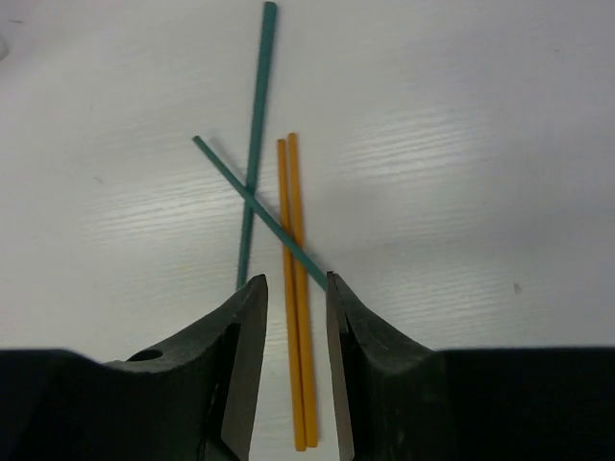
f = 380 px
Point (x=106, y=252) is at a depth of 9.1 in.
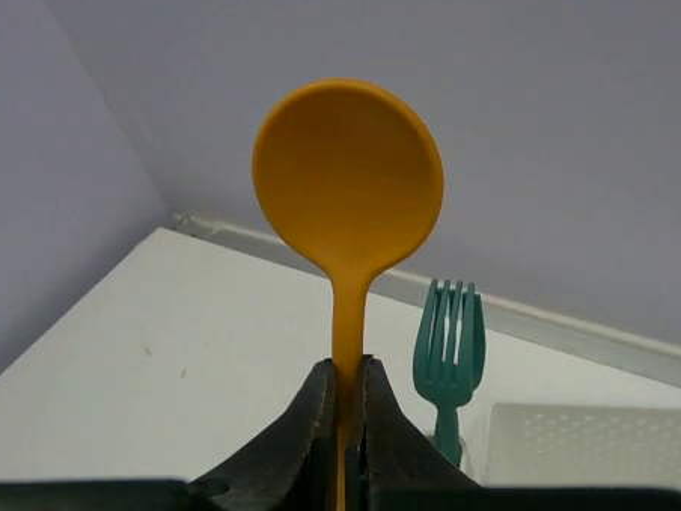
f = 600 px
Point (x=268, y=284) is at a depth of 21.9 in.
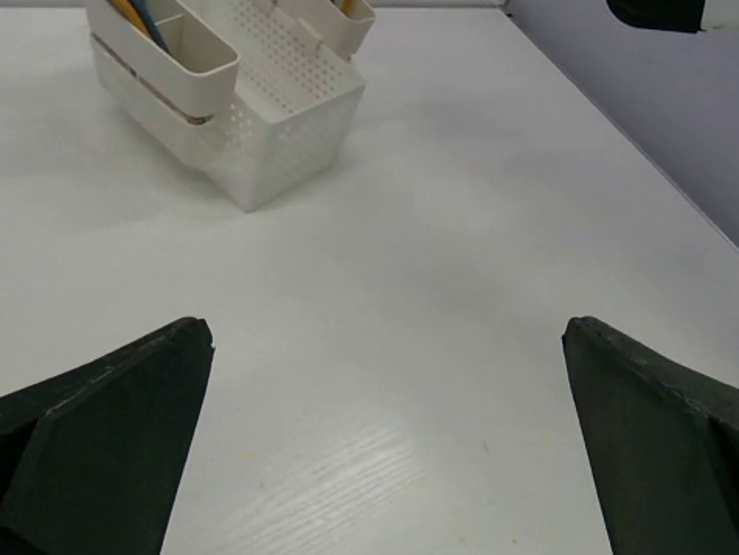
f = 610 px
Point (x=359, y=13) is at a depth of 21.2 in.
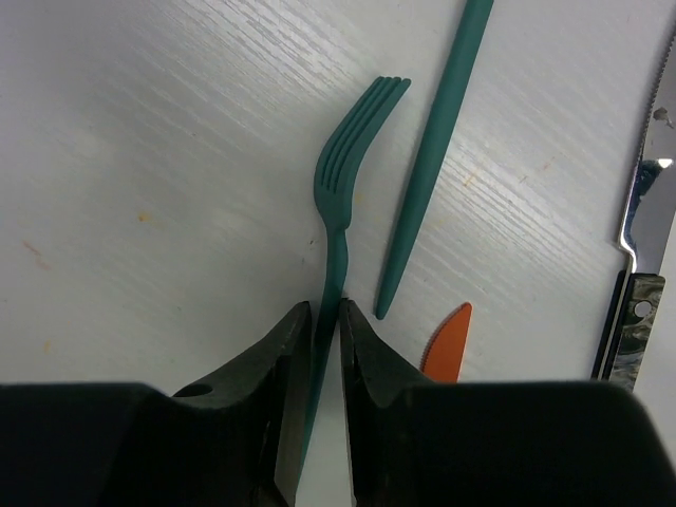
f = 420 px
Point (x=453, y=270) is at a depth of 5.8 in.
